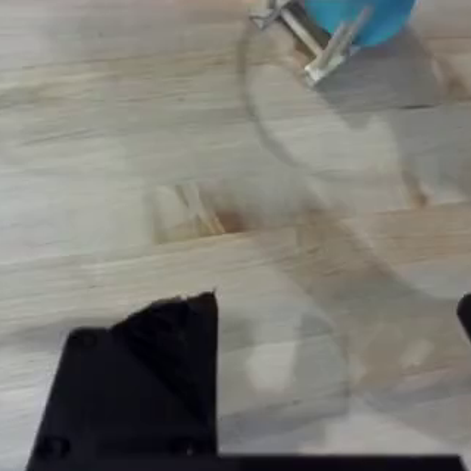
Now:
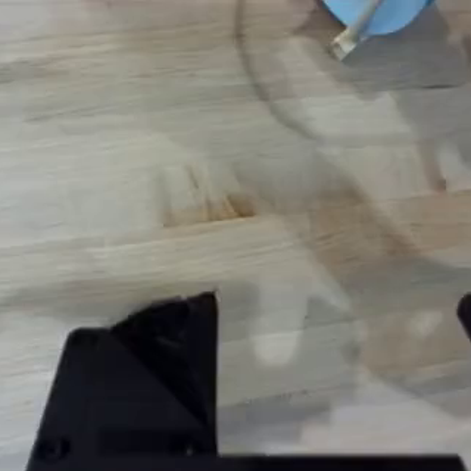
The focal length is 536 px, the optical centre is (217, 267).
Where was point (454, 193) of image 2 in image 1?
[434, 207]
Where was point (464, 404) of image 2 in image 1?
[453, 411]
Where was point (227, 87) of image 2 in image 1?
[214, 110]
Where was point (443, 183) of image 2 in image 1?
[423, 197]
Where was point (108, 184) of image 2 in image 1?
[101, 203]
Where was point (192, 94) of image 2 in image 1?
[181, 117]
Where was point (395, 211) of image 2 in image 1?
[378, 224]
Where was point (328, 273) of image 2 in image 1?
[316, 285]
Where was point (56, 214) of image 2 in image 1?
[51, 232]
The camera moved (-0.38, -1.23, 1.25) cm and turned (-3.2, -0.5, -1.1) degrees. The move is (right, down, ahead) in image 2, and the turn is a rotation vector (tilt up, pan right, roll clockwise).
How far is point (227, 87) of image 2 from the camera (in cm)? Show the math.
Same point in image 1: (214, 110)
Lens distortion: small
Without the rotation = (214, 110) rotated by (3.2, 0.5, 1.1) degrees = (222, 77)
Disparity in y = 77 - 87 = -10 px
Pixels from centre = 77 - 267 = -190 px
Depth = (focal length * move down - pixels from centre * move ahead) / disparity = (536 * (-1.23) - (-190) * 1.25) / (-10) = (-659.28 - (-237.5)) / (-10) = -421.78 / (-10) = 42.2 cm
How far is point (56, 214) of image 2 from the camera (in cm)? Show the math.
Same point in image 1: (51, 232)
Lens distortion: small
Without the rotation = (51, 232) rotated by (3.2, 0.5, 1.1) degrees = (56, 199)
Disparity in y = 199 - 214 = -15 px
Pixels from centre = 199 - 267 = -68 px
Depth = (focal length * move down - pixels from centre * move ahead) / disparity = (536 * (-1.23) - (-68) * 1.25) / (-15) = (-659.28 - (-85)) / (-15) = -574.28 / (-15) = 38.3 cm
